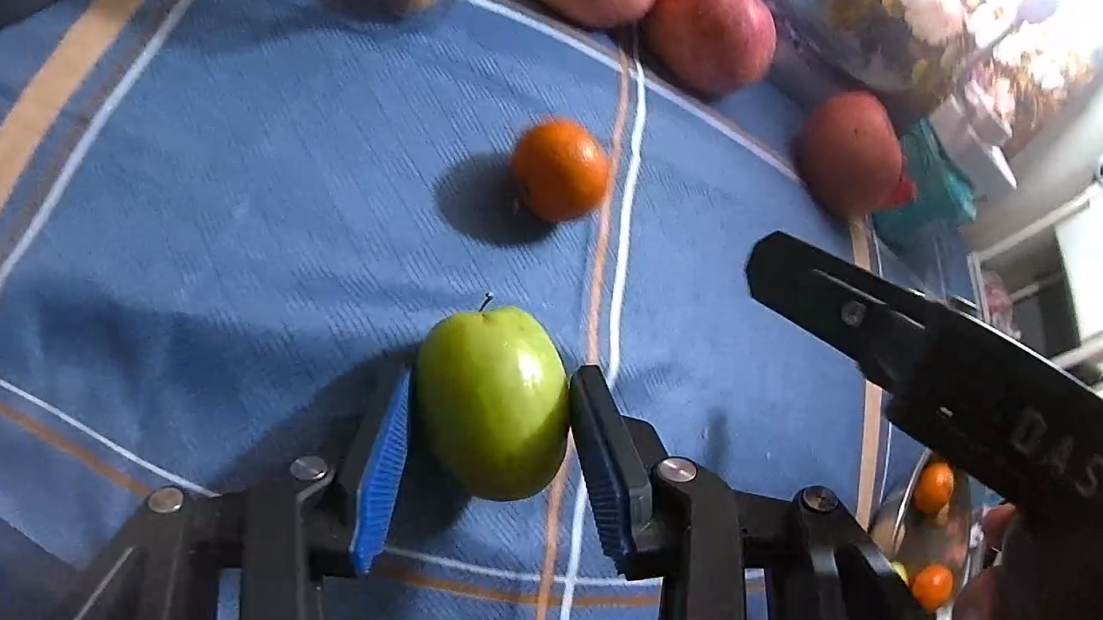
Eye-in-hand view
What is the distance between the small orange at (x=559, y=165) and the green fruit at (x=493, y=410), measured point to point (centimetres)? Just the number.

8.2

Which is the more distant of the green fruit at (x=493, y=410) and the small orange at (x=559, y=165)?

small orange

Planning a pinch grasp on the green fruit at (x=493, y=410): how wide is it (centimetres)? Just the number.

3.6

